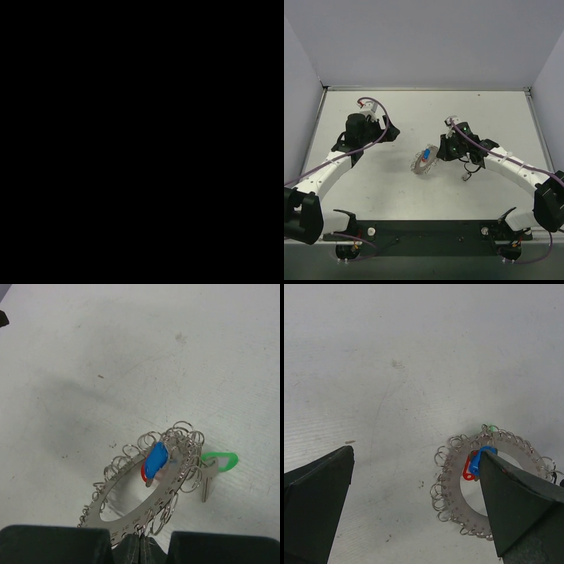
What's the depth to the green key @ (x=220, y=460)? -> approx. 9.3 inches
Find the distance between the spot at pixel (x=218, y=348) and the camera. -> approx. 10.4 inches
Which is the more distant of the spot at pixel (x=167, y=402) and the spot at pixel (x=16, y=492)? -> the spot at pixel (x=16, y=492)
Depth order question: does the spot at pixel (x=86, y=507) come after the spot at pixel (x=277, y=375) going away from the camera? -> yep
How distant is the green key @ (x=220, y=460) from the spot at pixel (x=277, y=375)? -> approx. 4.1 inches
how far away is the spot at pixel (x=131, y=446) from the camera in this shot -> approx. 11.2 inches
